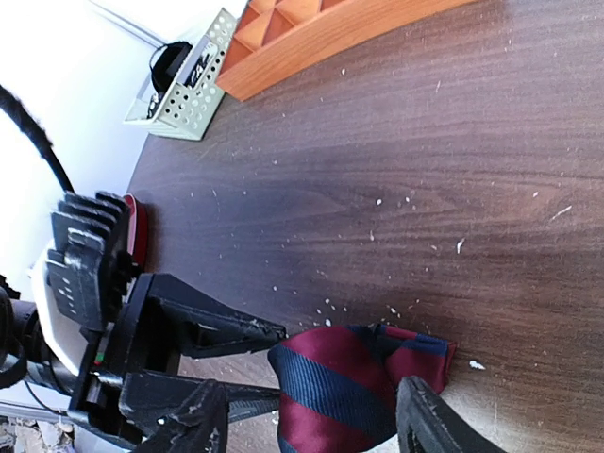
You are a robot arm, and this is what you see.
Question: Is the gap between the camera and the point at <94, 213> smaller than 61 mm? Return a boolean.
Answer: false

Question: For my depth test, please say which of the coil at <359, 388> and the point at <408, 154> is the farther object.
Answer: the point at <408, 154>

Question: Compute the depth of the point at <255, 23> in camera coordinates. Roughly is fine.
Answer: about 373 mm

